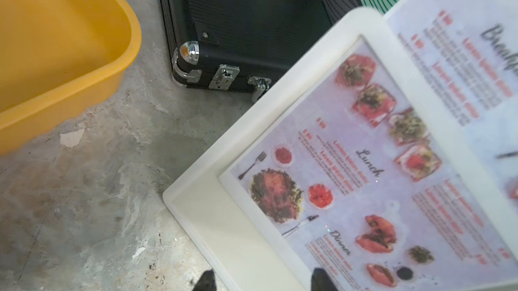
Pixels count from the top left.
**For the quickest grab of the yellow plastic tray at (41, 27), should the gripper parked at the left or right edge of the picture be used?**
Left

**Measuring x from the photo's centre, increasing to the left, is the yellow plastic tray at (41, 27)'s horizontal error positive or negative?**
Positive

